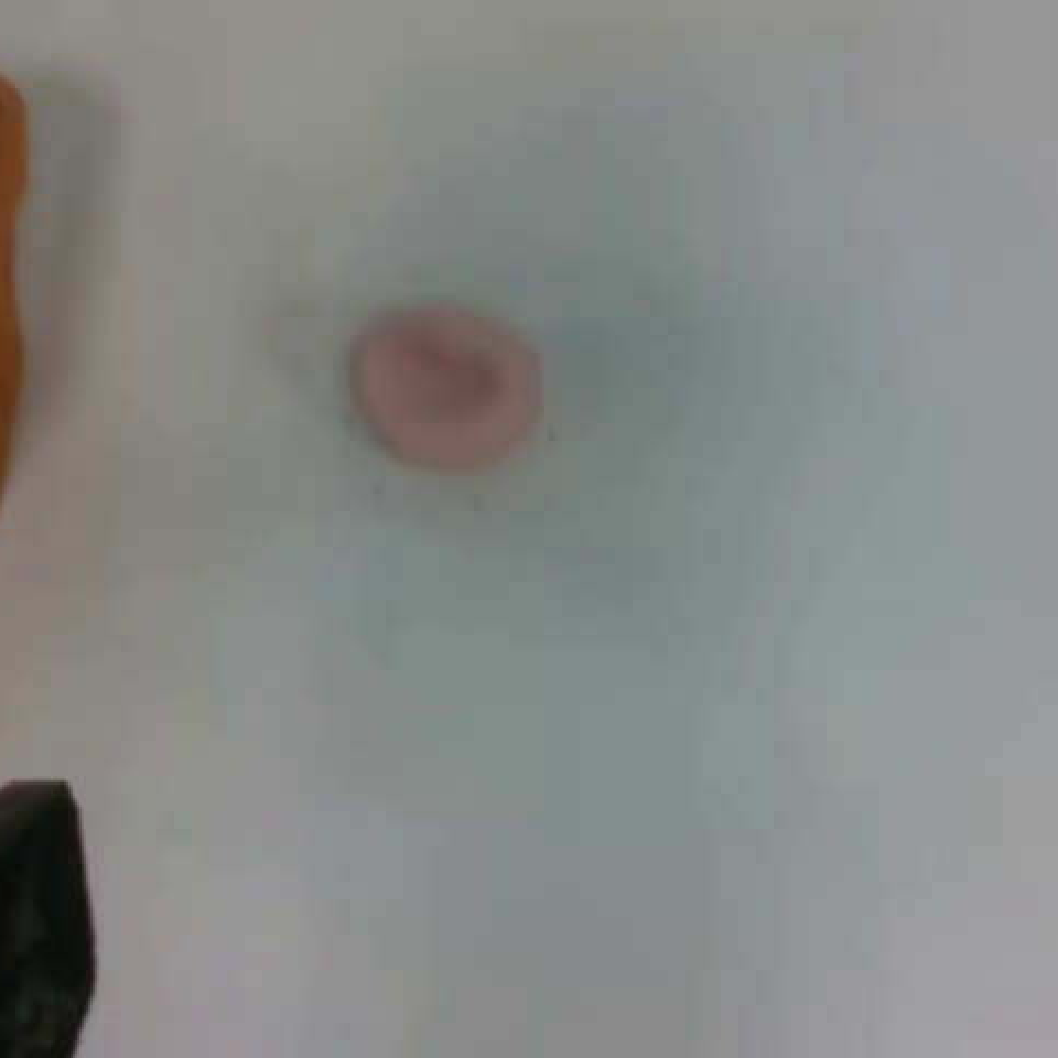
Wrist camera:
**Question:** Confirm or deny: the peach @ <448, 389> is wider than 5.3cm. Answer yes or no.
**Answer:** yes

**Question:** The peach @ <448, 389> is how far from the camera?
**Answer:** 46.7cm

